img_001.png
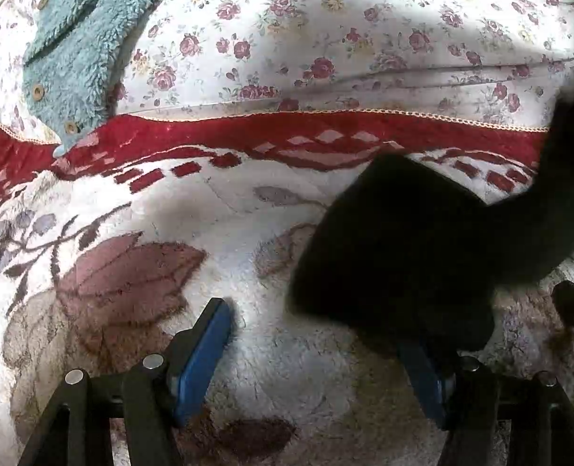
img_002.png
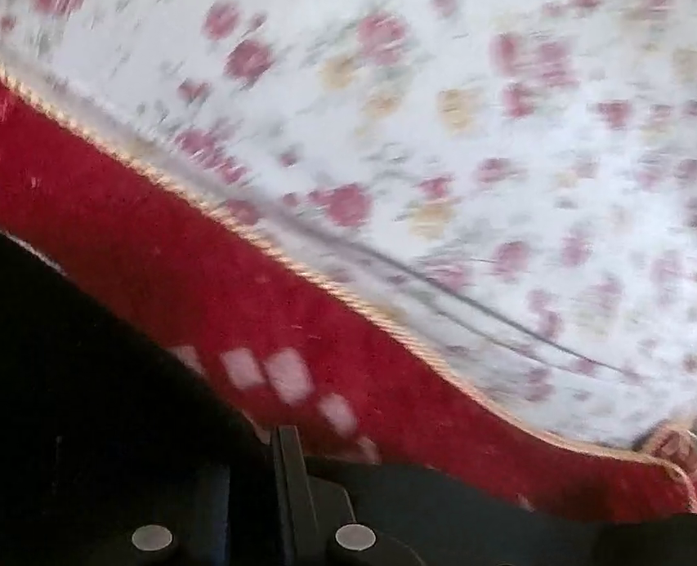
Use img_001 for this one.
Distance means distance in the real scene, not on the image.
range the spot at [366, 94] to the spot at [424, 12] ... 13.2 centimeters
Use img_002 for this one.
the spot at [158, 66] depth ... 21.0 centimeters
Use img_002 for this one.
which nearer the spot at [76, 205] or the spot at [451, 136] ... The spot at [76, 205]
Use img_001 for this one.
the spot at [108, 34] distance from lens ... 23.8 centimeters
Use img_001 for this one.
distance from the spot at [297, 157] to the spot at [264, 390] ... 16.2 centimeters
